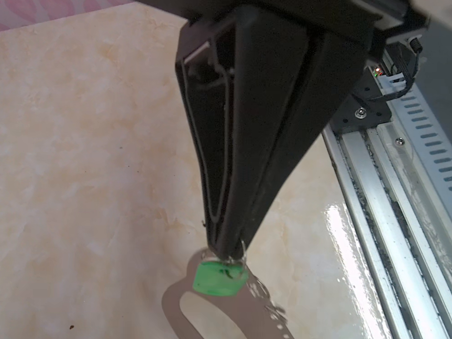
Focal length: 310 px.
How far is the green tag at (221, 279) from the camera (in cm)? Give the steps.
Physical span ≈ 2.0 cm
Edges: (195, 274), (243, 284)
Span in the image = √((243 - 195)² + (284 - 274)²) = 49 px
Depth = focal length × physical span / span in the image = 310 × 2.0 / 49 = 12.7 cm
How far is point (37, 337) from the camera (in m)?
0.308
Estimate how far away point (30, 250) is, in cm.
35.4
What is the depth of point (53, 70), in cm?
50.3
